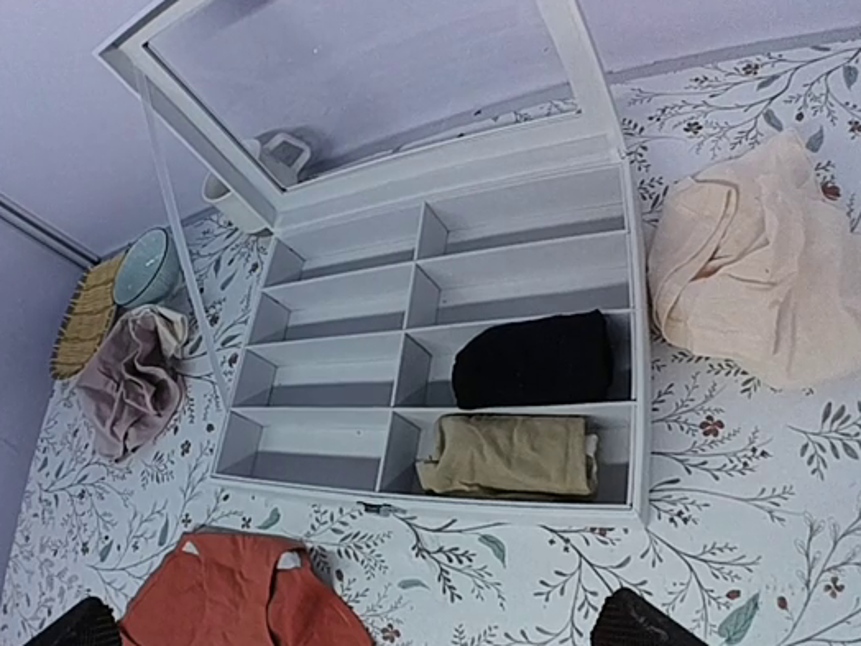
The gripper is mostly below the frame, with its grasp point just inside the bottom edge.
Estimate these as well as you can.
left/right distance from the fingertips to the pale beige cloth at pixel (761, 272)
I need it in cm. Should be 22.8 cm to the right.
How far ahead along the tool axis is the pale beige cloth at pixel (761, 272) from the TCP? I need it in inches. 7.1 in or so.
